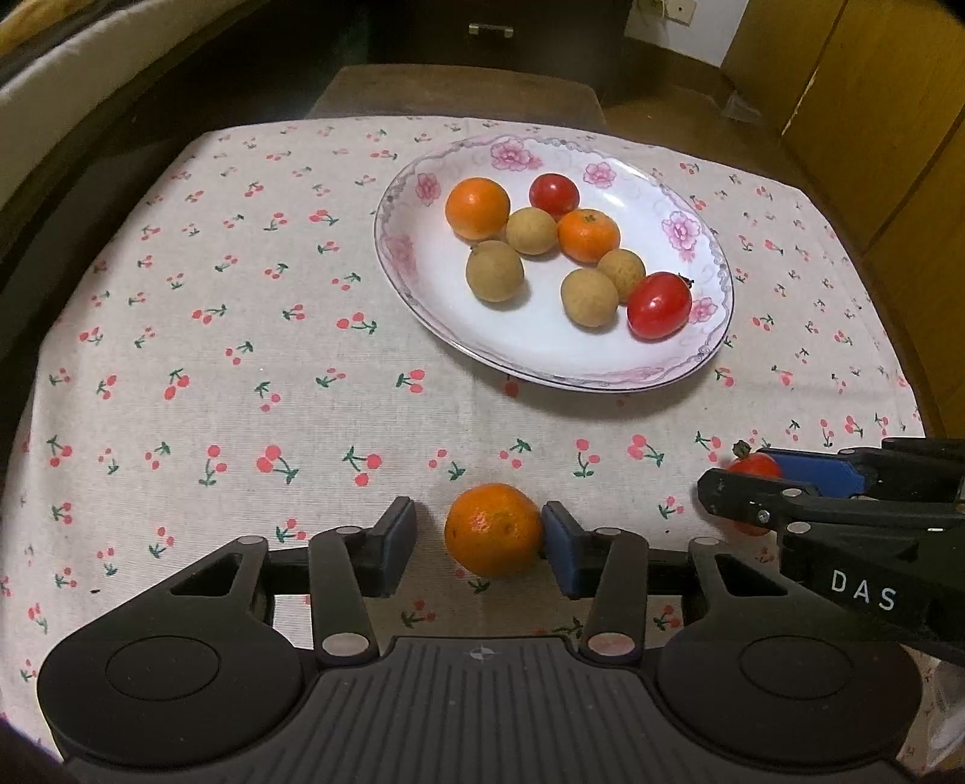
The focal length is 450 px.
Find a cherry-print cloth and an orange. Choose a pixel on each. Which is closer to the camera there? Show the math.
Cherry-print cloth: pixel (236, 374), depth ≈ 18.8 cm
Orange: pixel (494, 529), depth ≈ 14.2 cm
Depths: 14.2 < 18.8
Closer: orange
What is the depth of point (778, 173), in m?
0.832
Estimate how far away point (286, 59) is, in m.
0.442
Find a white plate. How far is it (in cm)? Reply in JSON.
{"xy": [528, 336], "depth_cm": 20.8}
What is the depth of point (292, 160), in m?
0.270
